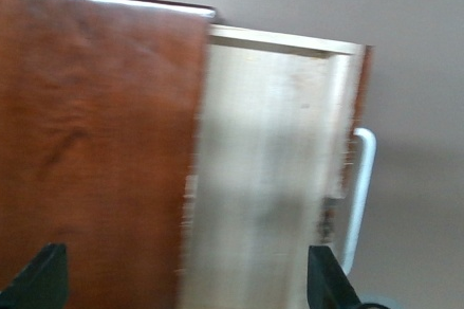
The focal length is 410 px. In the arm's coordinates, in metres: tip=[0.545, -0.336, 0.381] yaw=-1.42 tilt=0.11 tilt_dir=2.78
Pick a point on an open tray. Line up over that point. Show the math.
Open tray: at (268, 180)
Spot straight below the gripper: (217, 112)
Offset right in the image ≈ 0.054 m
Offset up in the image ≈ -0.075 m
Image right, in the arm's axes = (cos(yaw), sin(yaw)) = (cos(-1.42), sin(-1.42)) = (0.150, -0.989)
Image up, in the arm's axes = (-sin(yaw), cos(yaw)) = (0.989, 0.150)
Move = offset right × image right + offset up × image up = 0.054 × (0.150, -0.989) + (-0.075) × (0.989, 0.150) = (-0.066, -0.065) m
New position = tip + move = (0.545, -0.336) + (-0.066, -0.065) = (0.479, -0.401) m
Length of the move = √((-0.066)² + (-0.065)²) = 0.093 m
Lined up already (within 0.02 m)? 0.093 ≥ 0.02, so no
